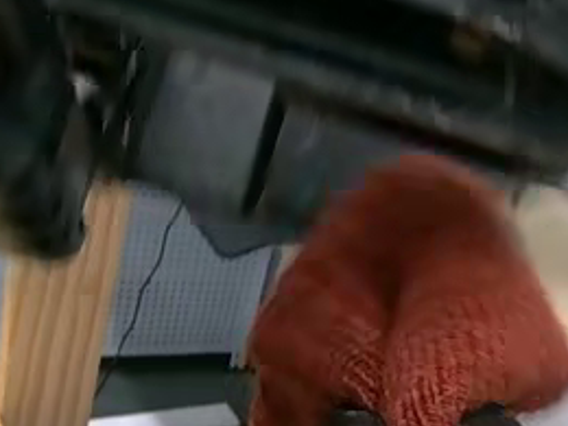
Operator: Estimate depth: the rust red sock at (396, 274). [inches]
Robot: That's 3.8 inches.
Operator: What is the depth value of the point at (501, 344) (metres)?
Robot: 0.086 metres, roughly.
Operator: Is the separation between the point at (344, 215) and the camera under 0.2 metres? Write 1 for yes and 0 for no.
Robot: 1
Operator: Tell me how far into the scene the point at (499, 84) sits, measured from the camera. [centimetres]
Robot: The camera is 9.0 centimetres from the point at (499, 84).
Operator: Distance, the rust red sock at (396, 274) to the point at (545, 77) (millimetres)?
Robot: My estimate is 26 millimetres.
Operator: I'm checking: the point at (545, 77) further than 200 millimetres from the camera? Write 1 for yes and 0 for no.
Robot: 0
